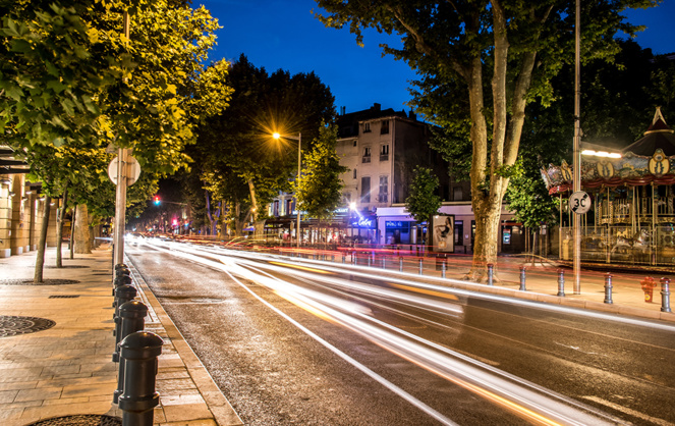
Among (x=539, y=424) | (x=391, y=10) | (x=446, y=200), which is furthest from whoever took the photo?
(x=446, y=200)

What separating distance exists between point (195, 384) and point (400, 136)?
49949 millimetres

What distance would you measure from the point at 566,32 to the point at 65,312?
19.5 metres

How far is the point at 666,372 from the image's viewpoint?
6637 millimetres

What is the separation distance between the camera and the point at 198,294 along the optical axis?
46.5ft

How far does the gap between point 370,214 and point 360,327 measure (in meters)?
45.2

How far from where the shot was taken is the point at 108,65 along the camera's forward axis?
5.17 metres

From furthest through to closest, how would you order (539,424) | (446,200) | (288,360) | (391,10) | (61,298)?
(446,200) > (391,10) > (61,298) > (288,360) > (539,424)

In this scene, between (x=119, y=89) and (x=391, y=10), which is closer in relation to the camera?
(x=119, y=89)

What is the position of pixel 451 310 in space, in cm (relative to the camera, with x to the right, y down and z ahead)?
(285, 243, 1186)

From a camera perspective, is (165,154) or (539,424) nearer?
(539,424)

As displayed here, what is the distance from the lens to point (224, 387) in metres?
5.64

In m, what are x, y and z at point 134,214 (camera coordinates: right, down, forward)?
(-16.72, 0.13, 39.12)

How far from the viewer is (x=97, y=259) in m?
28.7

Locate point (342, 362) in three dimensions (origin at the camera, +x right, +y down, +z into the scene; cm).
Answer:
(7, 212, 673)

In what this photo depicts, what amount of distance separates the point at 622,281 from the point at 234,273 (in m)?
17.3

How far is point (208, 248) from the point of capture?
48219mm

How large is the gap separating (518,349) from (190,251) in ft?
128

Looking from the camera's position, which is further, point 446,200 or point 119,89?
point 446,200

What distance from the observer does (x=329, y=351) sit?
737 centimetres

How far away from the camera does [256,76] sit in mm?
40438

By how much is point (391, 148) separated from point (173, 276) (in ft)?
121

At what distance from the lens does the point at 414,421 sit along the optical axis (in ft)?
15.0
